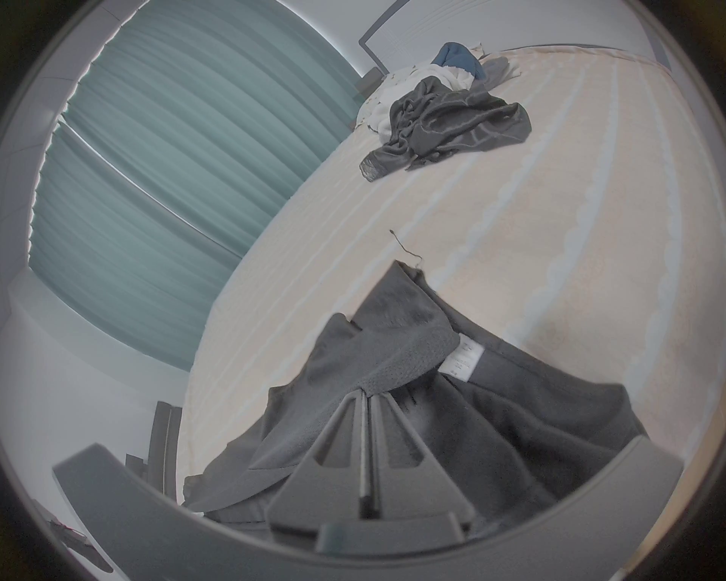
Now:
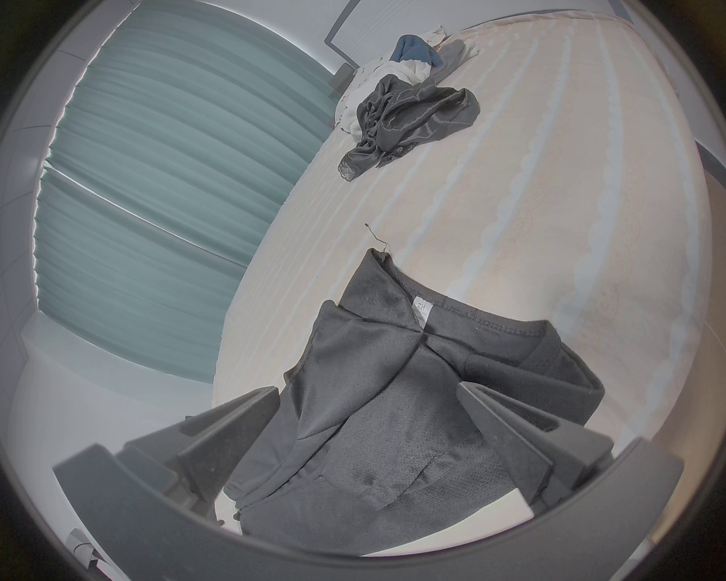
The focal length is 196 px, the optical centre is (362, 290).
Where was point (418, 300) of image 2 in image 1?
[463, 338]
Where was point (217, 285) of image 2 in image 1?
[209, 272]
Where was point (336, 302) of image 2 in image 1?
[348, 317]
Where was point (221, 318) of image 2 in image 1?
[208, 306]
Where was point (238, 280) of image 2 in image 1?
[230, 270]
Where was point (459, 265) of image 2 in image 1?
[520, 302]
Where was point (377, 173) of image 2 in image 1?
[406, 177]
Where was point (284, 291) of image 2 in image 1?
[280, 293]
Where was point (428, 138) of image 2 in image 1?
[473, 147]
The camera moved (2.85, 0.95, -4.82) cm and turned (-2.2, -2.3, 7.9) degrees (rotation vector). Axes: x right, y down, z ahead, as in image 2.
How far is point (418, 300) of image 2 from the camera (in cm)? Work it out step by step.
Same point in image 1: (463, 338)
Lens distortion: too large to triangulate
Depth ≈ 17.0 cm
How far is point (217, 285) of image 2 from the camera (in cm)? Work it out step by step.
Same point in image 1: (209, 272)
Lens distortion: too large to triangulate
Depth ≈ 149.3 cm
